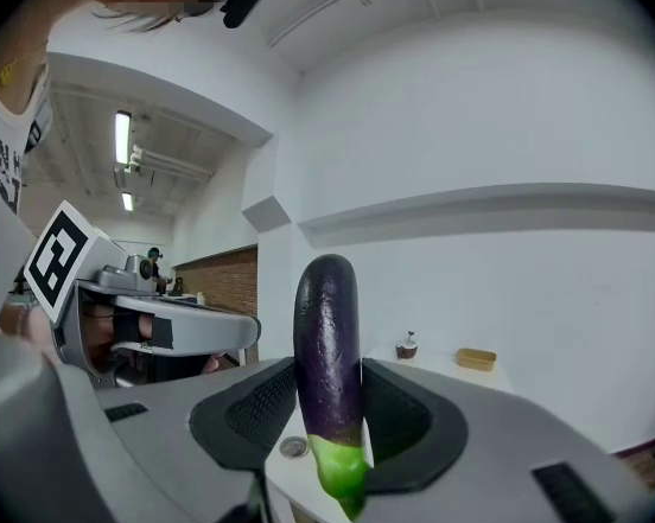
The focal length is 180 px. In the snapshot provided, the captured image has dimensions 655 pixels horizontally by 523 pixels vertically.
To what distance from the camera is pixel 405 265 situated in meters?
0.909

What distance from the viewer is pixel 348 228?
1144 millimetres

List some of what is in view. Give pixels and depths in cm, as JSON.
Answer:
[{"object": "eggplant", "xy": [326, 313], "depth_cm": 10.5}]

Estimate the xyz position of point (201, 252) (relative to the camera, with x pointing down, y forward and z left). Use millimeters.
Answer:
(-182, 2692, 2151)

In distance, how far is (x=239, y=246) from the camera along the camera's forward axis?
1.818 metres

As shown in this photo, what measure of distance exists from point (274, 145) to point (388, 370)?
147.8 cm

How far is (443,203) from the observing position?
791 mm

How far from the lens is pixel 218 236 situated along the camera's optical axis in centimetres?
222.0

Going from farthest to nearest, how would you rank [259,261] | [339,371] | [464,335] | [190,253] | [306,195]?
[190,253], [259,261], [306,195], [464,335], [339,371]

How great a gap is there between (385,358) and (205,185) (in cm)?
399.0

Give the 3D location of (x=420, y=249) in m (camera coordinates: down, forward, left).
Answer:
(-0.065, 0.865, -0.481)

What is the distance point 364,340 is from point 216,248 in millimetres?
2238

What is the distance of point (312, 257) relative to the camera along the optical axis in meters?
1.290

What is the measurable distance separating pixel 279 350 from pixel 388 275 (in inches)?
35.92

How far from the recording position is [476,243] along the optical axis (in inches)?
27.66

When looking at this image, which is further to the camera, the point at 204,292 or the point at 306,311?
the point at 204,292

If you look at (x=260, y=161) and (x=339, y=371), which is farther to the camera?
(x=260, y=161)

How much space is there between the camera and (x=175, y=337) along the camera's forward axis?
0.088 metres
